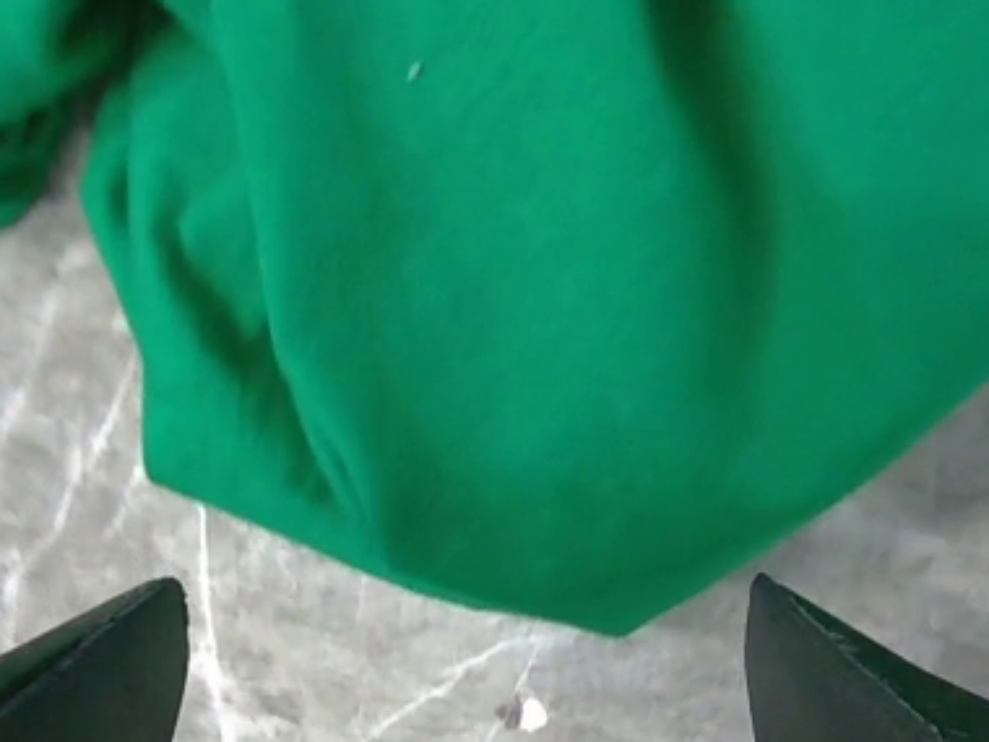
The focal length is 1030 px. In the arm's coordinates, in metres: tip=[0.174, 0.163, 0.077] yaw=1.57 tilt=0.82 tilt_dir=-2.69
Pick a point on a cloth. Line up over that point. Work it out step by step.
Cloth: at (560, 214)
Going straight down, the gripper lands at: (501, 587)
Offset right in the image ≈ 0.015 m
Offset up in the image ≈ 0.055 m
Image right, in the arm's axes = (cos(yaw), sin(yaw)) = (cos(1.57), sin(1.57)) = (0.001, 1.000)
Image up, in the arm's axes = (-sin(yaw), cos(yaw)) = (-1.000, 0.001)
Move = offset right × image right + offset up × image up = 0.015 × (0.001, 1.000) + 0.055 × (-1.000, 0.001) = (-0.055, 0.015) m
Goal = tip + move = (0.174, 0.163) + (-0.055, 0.015) = (0.119, 0.178) m
Distance to move = √((-0.055)² + 0.015²) = 0.057 m
Lined up to begin with (within 0.02 m)? 0.057 ≥ 0.02, so no
